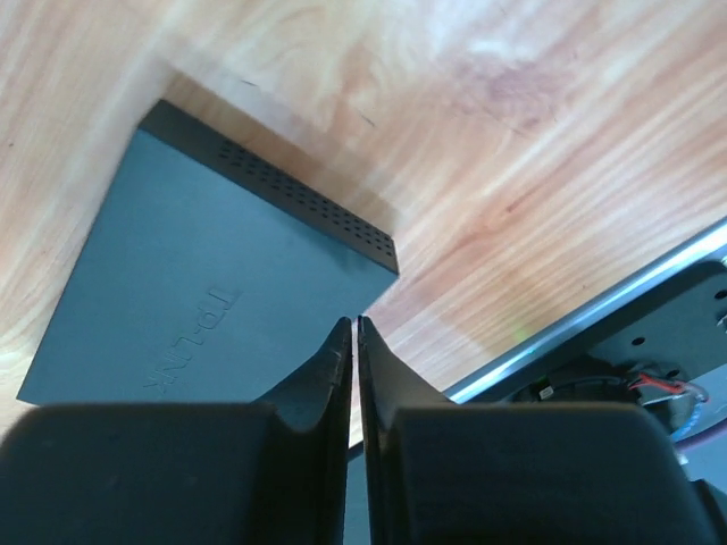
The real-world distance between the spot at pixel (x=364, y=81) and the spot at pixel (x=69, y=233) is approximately 12.8 cm.
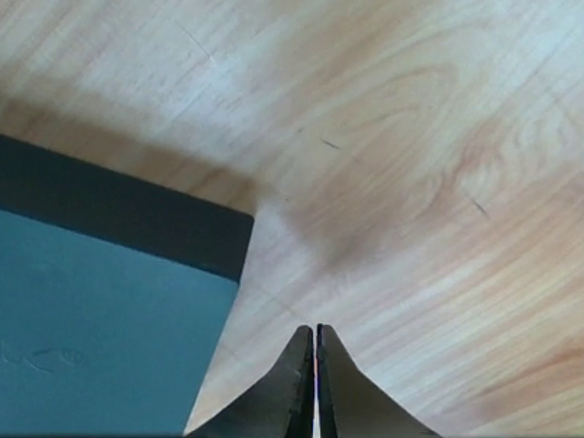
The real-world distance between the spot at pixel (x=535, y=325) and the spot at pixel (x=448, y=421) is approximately 5.4 cm.
